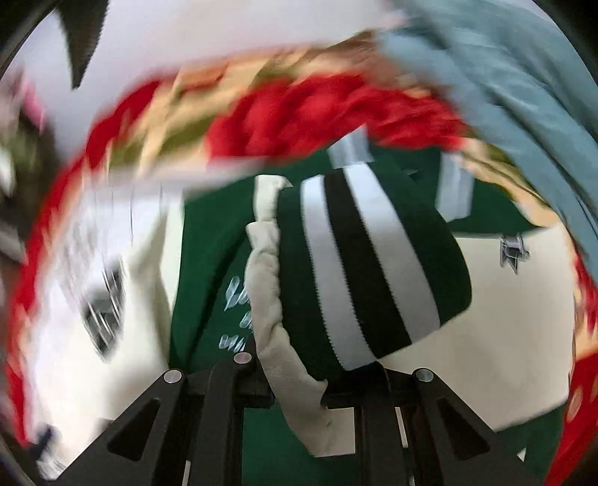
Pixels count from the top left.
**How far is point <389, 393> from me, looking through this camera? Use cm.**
5.4 cm

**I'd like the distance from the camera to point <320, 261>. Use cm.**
6.4 cm

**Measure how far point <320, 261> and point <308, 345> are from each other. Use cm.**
2.4 cm

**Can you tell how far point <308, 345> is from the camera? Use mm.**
60 mm

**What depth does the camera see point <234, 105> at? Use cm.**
23.3 cm

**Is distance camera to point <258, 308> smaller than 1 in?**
no

